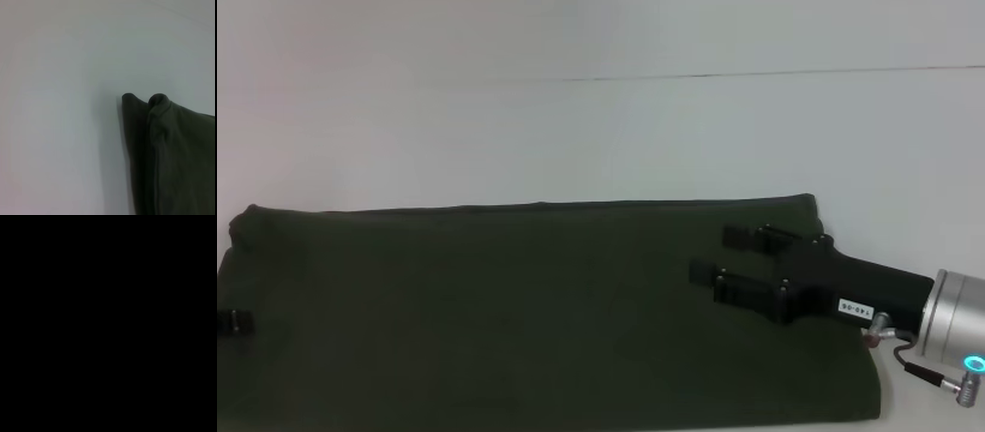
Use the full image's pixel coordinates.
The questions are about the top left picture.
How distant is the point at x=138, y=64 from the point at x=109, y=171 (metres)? 0.137 meters
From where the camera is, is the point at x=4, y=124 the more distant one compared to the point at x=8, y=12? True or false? false
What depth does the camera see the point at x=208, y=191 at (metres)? 0.247 meters
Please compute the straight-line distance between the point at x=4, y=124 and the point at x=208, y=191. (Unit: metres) 0.184 meters
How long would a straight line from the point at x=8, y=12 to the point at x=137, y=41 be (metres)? 0.148 meters
